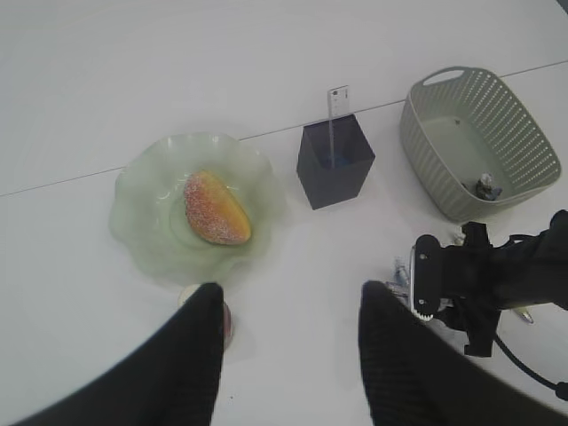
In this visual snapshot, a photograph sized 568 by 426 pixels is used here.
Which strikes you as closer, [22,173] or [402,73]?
[22,173]

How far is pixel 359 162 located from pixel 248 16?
41.9 cm

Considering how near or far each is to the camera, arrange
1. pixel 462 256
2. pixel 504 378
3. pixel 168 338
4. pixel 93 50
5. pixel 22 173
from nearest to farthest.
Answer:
pixel 168 338
pixel 462 256
pixel 504 378
pixel 22 173
pixel 93 50

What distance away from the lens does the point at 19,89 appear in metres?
0.695

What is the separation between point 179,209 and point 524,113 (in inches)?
19.82

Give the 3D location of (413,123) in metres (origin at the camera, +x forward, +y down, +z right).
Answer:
(0.613, -0.104, 0.179)

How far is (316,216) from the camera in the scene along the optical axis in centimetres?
62.3

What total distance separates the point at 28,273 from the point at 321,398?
39.7 centimetres

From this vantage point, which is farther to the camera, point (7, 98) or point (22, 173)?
point (7, 98)

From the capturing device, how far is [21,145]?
0.649 meters

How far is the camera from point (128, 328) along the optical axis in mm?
537

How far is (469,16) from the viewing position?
83.3 cm

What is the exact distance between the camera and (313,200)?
0.608m

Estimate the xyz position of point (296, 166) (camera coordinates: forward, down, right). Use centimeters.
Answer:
(65.7, -4.8, 1.8)

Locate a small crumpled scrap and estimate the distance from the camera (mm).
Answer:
[486, 186], 625 mm

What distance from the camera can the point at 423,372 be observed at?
0.076 meters

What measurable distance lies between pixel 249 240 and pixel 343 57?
1.276 feet

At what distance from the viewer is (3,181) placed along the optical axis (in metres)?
0.620
